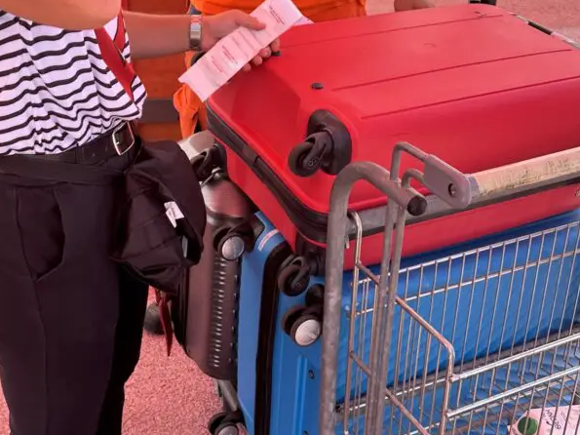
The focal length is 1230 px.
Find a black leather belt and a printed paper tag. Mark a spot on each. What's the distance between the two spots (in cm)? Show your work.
Black leather belt: pixel (73, 155), depth ≈ 186.6 cm
Printed paper tag: pixel (242, 46), depth ≈ 204.1 cm
Offset in the image plane ≈ 31.7 cm
Depth offset = 204.1 - 186.6 = 17.5 cm
Straight-line distance = √(offset in the image plane² + depth offset²) = √(31.7² + 17.5²) = 36.2 cm
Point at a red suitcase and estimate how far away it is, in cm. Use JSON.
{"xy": [415, 103], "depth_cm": 191.7}
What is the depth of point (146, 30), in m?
2.054
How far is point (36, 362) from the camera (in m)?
1.952
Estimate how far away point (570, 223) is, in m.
2.047
